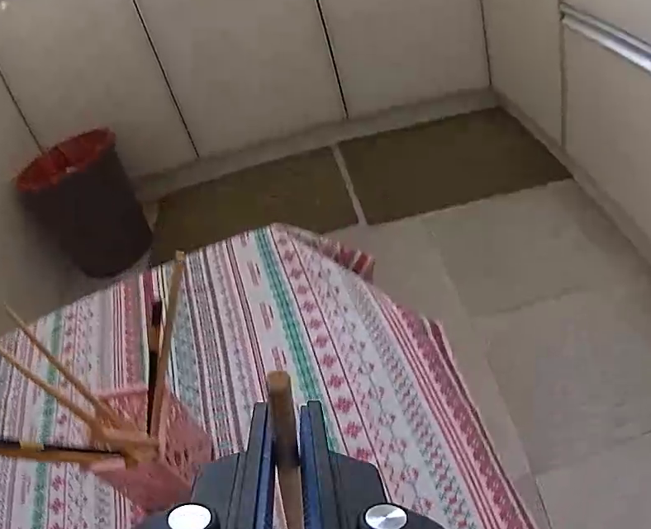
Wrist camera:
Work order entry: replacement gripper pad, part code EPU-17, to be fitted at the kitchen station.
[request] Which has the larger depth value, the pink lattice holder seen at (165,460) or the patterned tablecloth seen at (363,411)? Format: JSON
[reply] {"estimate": "patterned tablecloth"}
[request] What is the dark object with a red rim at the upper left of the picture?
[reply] A trash bin
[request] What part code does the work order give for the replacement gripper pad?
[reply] The part code for the replacement gripper pad is EPU-17.
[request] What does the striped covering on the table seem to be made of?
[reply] Woven or printed fabric
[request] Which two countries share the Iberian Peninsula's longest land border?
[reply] Spain and Portugal share the longest land border on the Iberian Peninsula.
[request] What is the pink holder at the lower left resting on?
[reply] The pink holder is resting on the patterned cloth.
